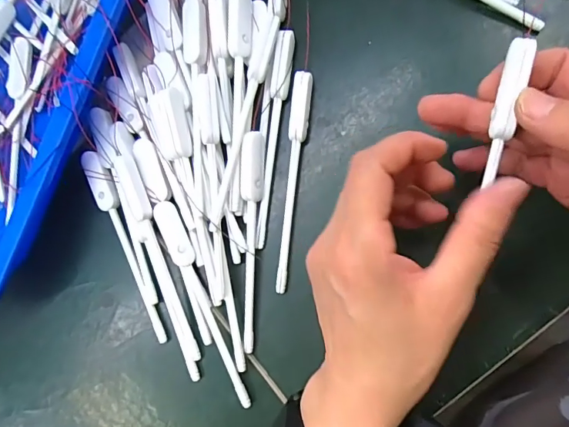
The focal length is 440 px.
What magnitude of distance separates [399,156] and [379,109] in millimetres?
110

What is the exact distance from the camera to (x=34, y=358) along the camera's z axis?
13.10 inches

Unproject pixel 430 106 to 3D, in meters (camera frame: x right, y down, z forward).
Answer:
(0.075, -0.055, 0.220)

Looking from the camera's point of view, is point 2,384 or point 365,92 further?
point 2,384

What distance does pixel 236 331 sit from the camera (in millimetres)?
294

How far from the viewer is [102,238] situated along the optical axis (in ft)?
1.043

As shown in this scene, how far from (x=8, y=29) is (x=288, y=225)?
0.833 ft

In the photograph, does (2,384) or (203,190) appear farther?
(2,384)

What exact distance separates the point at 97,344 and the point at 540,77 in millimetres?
321

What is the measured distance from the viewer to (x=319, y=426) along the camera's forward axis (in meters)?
0.215

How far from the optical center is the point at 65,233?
1.081 feet

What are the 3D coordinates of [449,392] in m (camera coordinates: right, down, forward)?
(0.104, 0.112, 0.269)

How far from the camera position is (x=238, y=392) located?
29.0 centimetres

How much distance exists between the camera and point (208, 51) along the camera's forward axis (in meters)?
0.292

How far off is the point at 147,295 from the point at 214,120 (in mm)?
130

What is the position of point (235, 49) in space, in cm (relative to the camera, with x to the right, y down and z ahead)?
(-3.2, -10.8, 28.8)

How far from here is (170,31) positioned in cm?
29.8

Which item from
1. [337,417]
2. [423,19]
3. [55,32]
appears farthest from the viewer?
[55,32]

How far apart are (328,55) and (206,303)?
7.35 inches

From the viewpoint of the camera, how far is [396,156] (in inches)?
7.61

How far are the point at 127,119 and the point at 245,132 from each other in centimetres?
8.9

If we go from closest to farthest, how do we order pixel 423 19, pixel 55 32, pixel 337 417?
pixel 337 417
pixel 423 19
pixel 55 32
